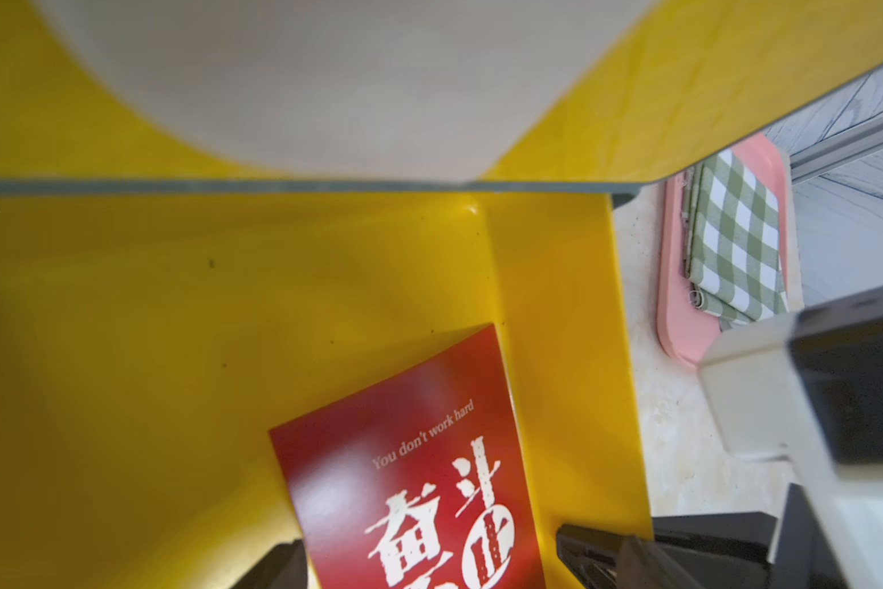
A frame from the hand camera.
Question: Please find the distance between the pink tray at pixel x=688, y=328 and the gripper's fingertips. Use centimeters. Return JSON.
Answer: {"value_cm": 35.0}

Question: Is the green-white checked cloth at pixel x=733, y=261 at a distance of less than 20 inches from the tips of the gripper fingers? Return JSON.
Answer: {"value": true}

